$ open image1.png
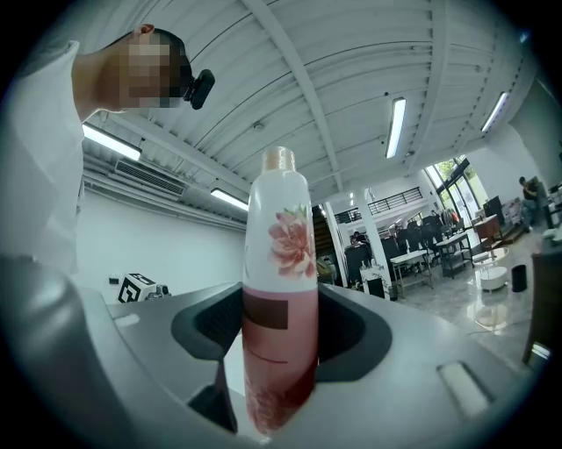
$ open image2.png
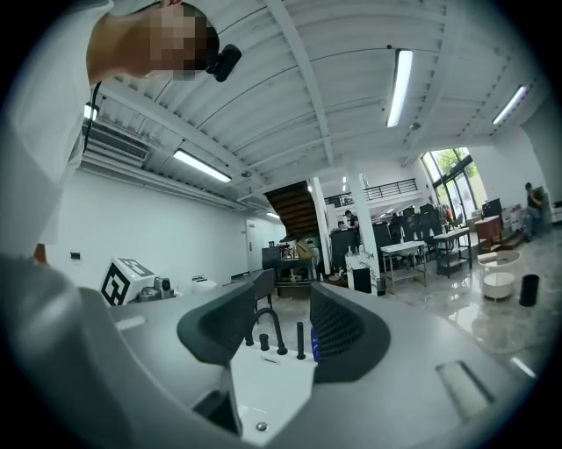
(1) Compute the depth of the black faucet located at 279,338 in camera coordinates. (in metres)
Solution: 0.52 metres
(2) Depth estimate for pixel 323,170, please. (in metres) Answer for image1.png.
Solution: 2.62 metres
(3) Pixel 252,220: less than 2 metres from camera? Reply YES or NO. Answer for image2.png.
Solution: NO
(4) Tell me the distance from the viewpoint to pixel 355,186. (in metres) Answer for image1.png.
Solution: 3.07 metres
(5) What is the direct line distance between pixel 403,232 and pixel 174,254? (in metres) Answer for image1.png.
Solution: 5.49 metres
